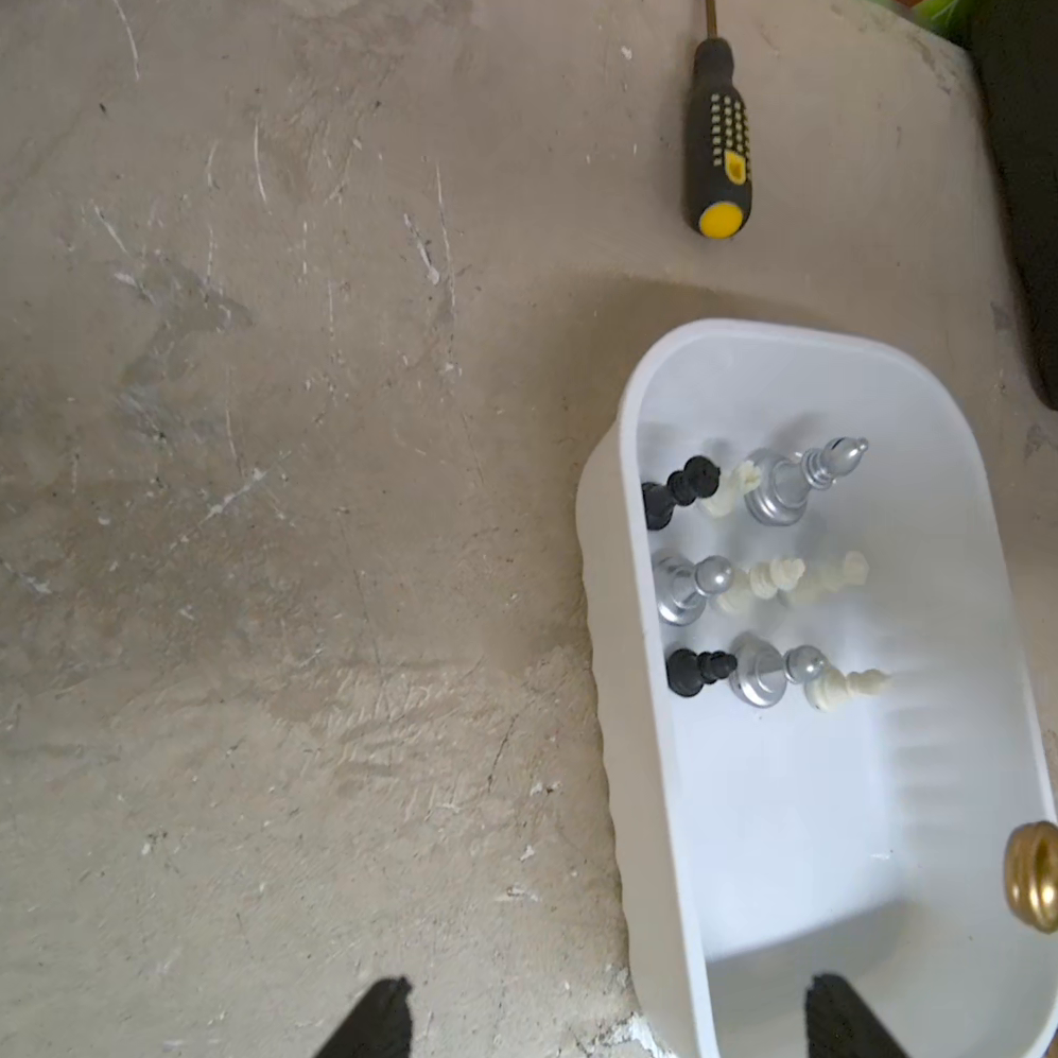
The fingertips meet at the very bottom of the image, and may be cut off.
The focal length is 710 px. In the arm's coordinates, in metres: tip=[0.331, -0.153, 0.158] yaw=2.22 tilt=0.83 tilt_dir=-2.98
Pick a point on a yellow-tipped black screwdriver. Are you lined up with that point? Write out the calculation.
Yellow-tipped black screwdriver: pixel (713, 134)
Spot straight below the gripper: (407, 898)
Error right in the picture ≈ 0.106 m
Error up in the picture ≈ 0.289 m
Picture right, in the arm's axes = (cos(yaw), sin(yaw)) = (cos(2.22), sin(2.22)) = (-0.605, 0.797)
Picture up, in the arm's axes = (-sin(yaw), cos(yaw)) = (-0.797, -0.605)
Move = error right · picture right + error up · picture up = 0.106 · (-0.605, 0.797) + 0.289 · (-0.797, -0.605) = (-0.294, -0.090) m
Target = tip + move = (0.331, -0.153) + (-0.294, -0.090) = (0.037, -0.243) m
Distance to move = √((-0.294)² + (-0.090)²) = 0.307 m
Lined up (within 0.02 m)? 0.307 ≥ 0.02, so no
